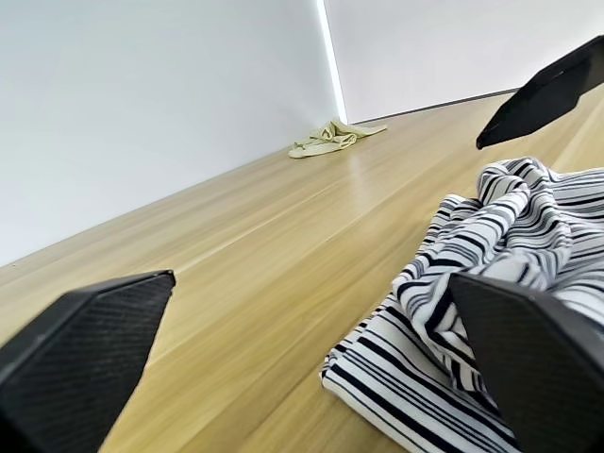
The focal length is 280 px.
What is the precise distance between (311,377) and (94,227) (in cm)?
65.3

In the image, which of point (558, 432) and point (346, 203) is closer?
point (558, 432)

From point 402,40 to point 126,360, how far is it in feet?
3.08

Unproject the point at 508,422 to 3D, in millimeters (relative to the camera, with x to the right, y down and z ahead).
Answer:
(45, 39, 64)

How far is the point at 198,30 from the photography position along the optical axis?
2.109 feet

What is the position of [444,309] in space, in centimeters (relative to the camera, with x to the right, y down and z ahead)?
(5.4, 2.4, 11.3)

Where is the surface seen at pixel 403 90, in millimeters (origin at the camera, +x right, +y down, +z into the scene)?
(272, -446, 812)

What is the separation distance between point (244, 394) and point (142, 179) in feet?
2.10

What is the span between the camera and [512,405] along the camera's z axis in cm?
6.3

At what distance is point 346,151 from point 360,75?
39.6cm

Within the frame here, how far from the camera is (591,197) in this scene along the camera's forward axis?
0.593ft

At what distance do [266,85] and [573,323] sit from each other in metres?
0.87

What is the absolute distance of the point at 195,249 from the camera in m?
0.36

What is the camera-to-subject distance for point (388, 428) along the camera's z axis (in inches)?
4.67

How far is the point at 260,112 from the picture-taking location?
785mm

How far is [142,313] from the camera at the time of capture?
0.08 metres

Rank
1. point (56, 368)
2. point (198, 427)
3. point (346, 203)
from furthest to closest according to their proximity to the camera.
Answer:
point (346, 203)
point (198, 427)
point (56, 368)

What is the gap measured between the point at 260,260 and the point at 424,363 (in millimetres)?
192

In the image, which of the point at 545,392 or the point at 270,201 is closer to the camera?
the point at 545,392

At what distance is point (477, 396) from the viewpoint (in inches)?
4.53

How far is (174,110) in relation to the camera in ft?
2.14

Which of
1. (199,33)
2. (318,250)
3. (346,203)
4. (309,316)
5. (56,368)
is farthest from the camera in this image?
(199,33)

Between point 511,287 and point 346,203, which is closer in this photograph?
point 511,287
